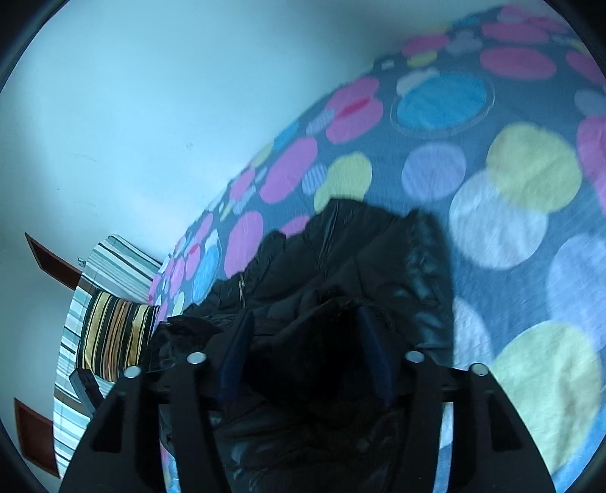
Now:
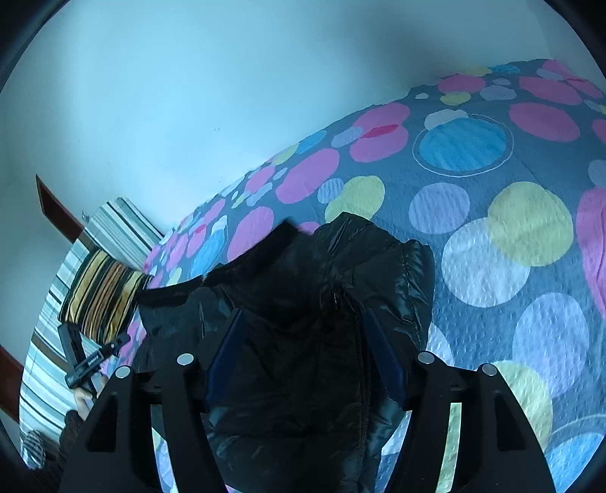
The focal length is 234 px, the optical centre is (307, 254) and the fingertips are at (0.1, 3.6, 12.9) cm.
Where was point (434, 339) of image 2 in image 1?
[462, 315]
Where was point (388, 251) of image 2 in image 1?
[389, 229]
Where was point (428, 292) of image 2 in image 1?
[444, 264]
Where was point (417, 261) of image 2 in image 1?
[425, 232]
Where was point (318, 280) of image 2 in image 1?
[319, 275]
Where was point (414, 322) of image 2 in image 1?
[437, 302]
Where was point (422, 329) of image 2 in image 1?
[448, 307]
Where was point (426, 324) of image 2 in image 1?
[450, 301]
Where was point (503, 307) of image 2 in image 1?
[529, 263]
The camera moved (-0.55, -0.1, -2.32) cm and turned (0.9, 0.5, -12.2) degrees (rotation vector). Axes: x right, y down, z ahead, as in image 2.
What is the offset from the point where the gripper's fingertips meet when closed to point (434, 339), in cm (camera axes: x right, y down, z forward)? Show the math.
In image 1: (462, 315)
Lens distortion: too large to triangulate
Depth ≈ 15.3 cm
Right of the camera ≈ 9.9 cm
Down from the camera ≈ 6.6 cm
From the fingertips = (right, down, depth) − fingertips = (9.9, 6.6, 15.3) − (0.1, 3.6, 12.9) = (9.8, 3.0, 2.4) cm
Would the fingertips close on that exact spot? no
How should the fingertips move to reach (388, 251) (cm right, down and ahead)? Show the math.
In image 1: (389, 229)
Lens distortion: small
With the camera's turn undone = (389, 229) rotated by (-0.9, -0.5, 12.2) degrees = (390, 250)
Shift in x = 390 − 388 = 2 px, too small to triangulate
Depth ≈ 18.6 cm
Right of the camera ≈ 6.7 cm
Down from the camera ≈ -0.2 cm
From the fingertips = (right, down, depth) − fingertips = (6.7, -0.2, 18.6) − (0.1, 3.6, 12.9) = (6.6, -3.8, 5.7) cm
Would the fingertips close on that exact spot? no
